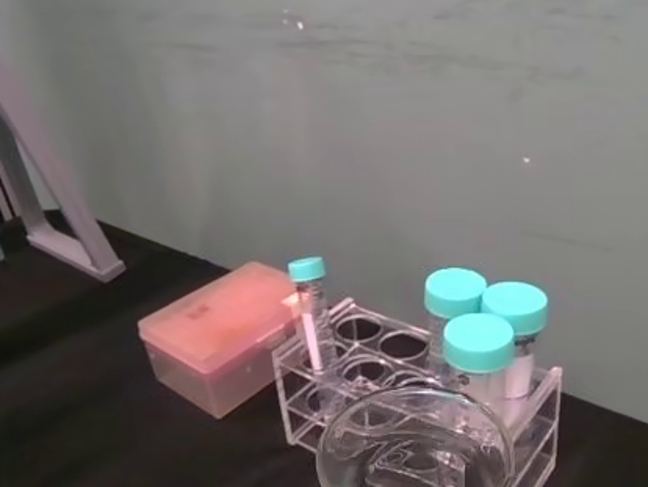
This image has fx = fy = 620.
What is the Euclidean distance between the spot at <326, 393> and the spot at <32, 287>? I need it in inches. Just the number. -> 15.8
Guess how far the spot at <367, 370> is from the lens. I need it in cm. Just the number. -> 44.6
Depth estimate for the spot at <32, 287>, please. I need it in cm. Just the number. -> 64.7
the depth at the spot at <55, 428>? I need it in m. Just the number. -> 0.454
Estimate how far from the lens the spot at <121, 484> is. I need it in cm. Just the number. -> 39.9
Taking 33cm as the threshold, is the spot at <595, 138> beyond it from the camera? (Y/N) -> Y
